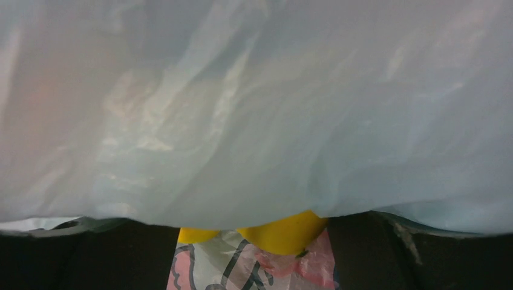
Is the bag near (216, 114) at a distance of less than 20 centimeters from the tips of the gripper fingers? yes
